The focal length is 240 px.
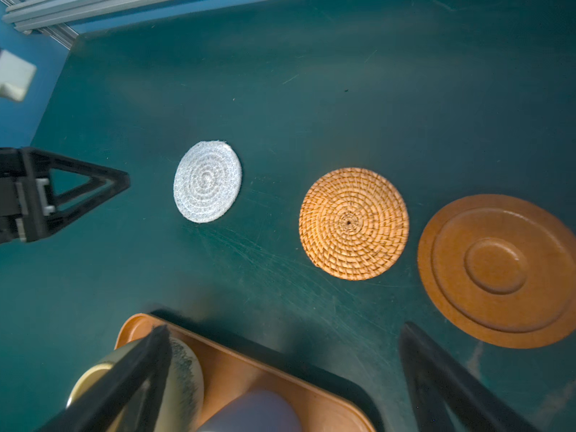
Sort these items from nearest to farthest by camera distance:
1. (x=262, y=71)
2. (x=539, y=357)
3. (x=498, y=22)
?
(x=539, y=357) < (x=498, y=22) < (x=262, y=71)

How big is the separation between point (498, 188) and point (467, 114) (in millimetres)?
72

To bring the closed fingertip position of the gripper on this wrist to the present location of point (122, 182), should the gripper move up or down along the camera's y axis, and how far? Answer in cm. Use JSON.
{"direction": "up", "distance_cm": 7.4}

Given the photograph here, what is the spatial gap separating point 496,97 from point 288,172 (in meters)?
0.211

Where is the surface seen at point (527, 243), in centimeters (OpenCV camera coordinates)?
(18.9, 2.0, 20.1)

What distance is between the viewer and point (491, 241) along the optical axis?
21.0 centimetres

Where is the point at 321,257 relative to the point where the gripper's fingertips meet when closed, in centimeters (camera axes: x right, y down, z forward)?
(3.8, -0.5, 15.4)

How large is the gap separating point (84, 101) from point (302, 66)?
1.498 ft

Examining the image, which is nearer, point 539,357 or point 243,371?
point 539,357

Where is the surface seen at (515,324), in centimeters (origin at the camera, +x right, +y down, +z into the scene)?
(17.2, 7.7, 19.6)

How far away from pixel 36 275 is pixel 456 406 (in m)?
0.576

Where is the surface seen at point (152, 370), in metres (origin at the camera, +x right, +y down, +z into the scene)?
(-0.047, 0.049, 0.084)

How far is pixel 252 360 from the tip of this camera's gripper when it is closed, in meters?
0.181

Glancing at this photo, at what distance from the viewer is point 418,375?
88 millimetres

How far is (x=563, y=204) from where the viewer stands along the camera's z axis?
0.668ft

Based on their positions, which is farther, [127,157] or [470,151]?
[127,157]

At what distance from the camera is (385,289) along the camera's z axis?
233 millimetres

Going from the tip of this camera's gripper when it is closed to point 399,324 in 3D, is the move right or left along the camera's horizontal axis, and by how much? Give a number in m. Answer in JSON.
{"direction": "right", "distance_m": 0.103}

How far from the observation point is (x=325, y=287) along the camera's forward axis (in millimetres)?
250

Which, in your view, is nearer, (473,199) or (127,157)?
(473,199)

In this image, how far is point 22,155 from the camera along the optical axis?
17.4 cm

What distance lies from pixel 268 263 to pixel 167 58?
1.245ft

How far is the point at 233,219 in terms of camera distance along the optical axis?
0.975 ft

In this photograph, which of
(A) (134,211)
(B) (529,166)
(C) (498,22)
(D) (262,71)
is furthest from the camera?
(A) (134,211)

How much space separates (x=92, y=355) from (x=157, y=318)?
12.6cm

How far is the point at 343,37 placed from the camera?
0.967ft

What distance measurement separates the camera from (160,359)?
0.294ft
